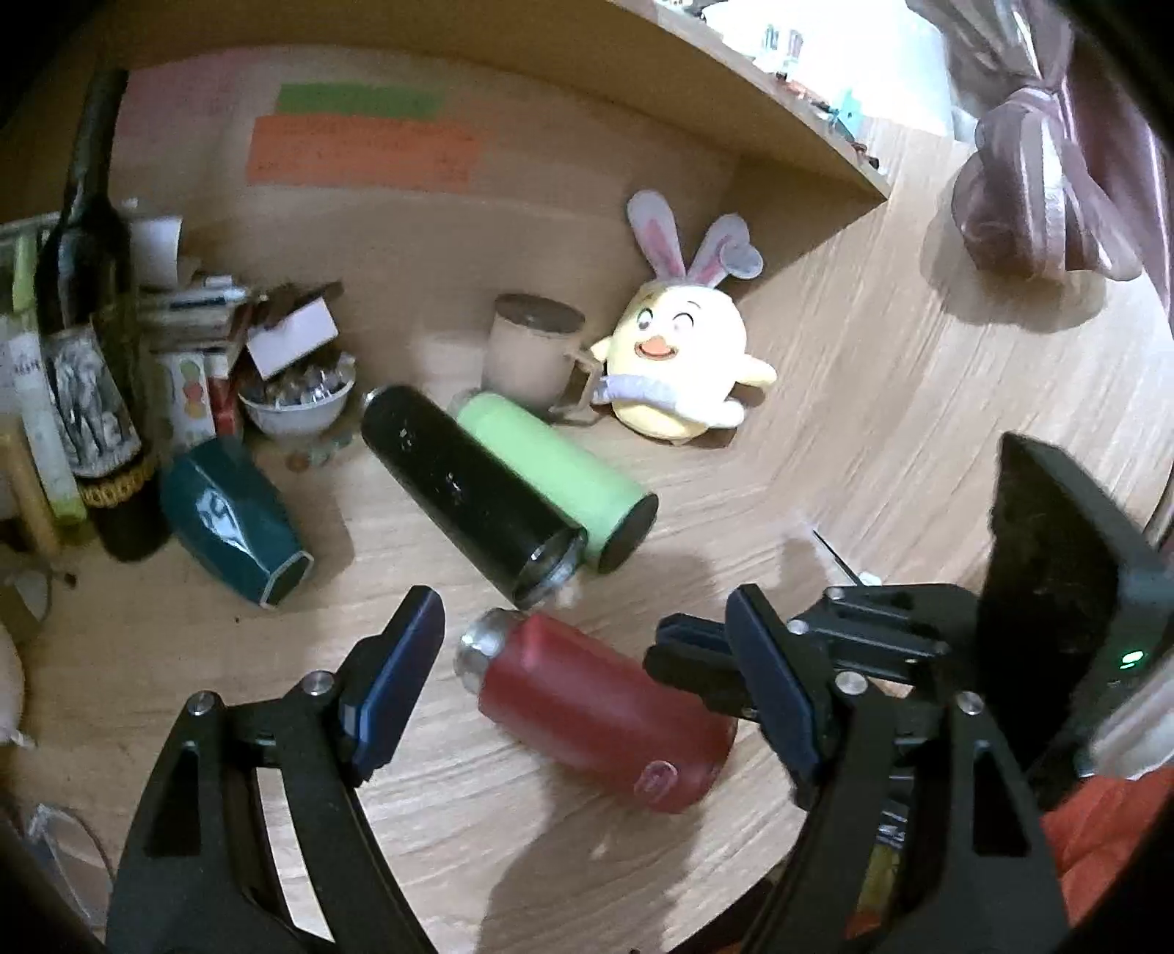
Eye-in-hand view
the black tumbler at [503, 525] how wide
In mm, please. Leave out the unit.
57

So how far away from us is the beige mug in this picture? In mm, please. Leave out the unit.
402

